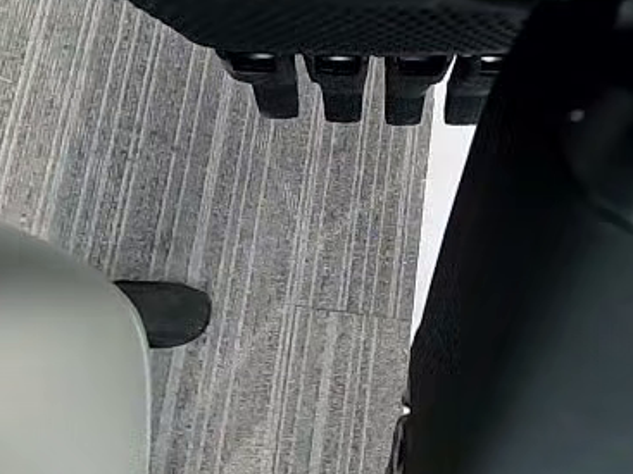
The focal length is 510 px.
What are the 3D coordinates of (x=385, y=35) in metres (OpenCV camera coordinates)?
(0.010, -0.030, 0.074)

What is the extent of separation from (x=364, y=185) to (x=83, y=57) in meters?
0.365

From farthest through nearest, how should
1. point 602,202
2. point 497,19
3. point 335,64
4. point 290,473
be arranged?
point 290,473 → point 335,64 → point 497,19 → point 602,202

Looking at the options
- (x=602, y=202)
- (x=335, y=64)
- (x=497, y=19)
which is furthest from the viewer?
(x=335, y=64)

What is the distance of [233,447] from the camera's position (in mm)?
603

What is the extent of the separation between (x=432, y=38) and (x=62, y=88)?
25.00 inches

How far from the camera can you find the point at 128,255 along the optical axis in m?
0.607

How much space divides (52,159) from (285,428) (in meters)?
0.401

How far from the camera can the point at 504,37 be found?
0.070 metres

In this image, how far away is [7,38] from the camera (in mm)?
608

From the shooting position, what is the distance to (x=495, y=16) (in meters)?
0.061

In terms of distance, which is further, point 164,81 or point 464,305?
point 164,81

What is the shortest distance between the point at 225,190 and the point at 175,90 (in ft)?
0.446

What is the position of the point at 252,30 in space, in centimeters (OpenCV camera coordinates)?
(-0.9, -3.1, 7.6)

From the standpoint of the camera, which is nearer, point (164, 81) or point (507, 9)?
point (507, 9)

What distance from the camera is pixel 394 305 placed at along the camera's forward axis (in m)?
0.662

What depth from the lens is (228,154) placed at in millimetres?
642

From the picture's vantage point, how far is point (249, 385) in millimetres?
614

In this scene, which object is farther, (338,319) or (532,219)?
(338,319)

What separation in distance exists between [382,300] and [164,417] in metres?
0.280

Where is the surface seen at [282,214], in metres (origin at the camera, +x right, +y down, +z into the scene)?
(-0.041, -0.029, 0.645)

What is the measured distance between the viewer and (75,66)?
0.619m

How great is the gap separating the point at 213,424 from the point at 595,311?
0.605 meters
